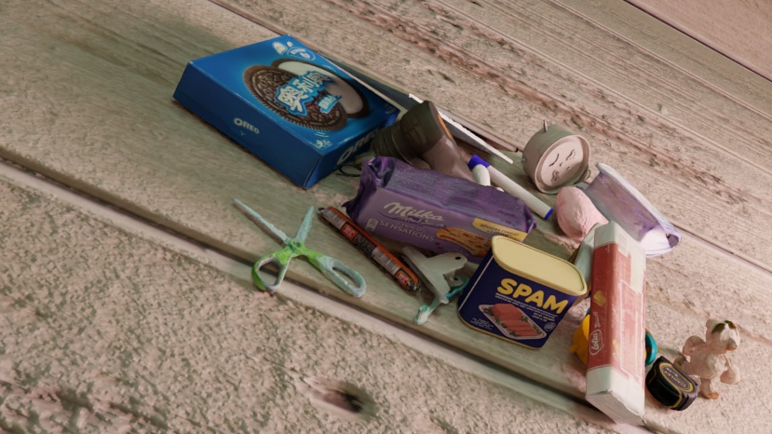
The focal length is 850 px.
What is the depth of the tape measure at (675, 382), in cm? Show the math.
Edge pixels: (649, 368), (692, 402)
Real size across the line of sight ≈ 6.5 cm
Size in pixels = √((692 - 649)² + (402 - 368)²) = 55 px
Distance from the camera = focal length · real size / size in pixels = 850 · 6.5 / 55 = 100.5 cm
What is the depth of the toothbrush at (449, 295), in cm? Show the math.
Edge pixels: (414, 321), (468, 275)
Real size across the line of sight ≈ 7.8 cm
Size in pixels = √((468 - 414)² + (321 - 275)²) = 71 px
Distance from the camera = focal length · real size / size in pixels = 850 · 7.8 / 71 = 93.4 cm
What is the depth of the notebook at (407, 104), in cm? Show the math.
Edge pixels: (327, 57), (514, 161)
Real size across the line of sight ≈ 29.1 cm
Size in pixels = √((514 - 327)² + (161 - 57)²) = 214 px
Distance from the camera = focal length · real size / size in pixels = 850 · 29.1 / 214 = 115.6 cm
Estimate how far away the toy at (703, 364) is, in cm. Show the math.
Edge pixels: (709, 318), (708, 399)
Real size across the line of sight ≈ 10.0 cm
Size in pixels = √((709 - 708)² + (399 - 318)²) = 81 px
Distance from the camera = focal length · real size / size in pixels = 850 · 10.0 / 81 = 104.9 cm
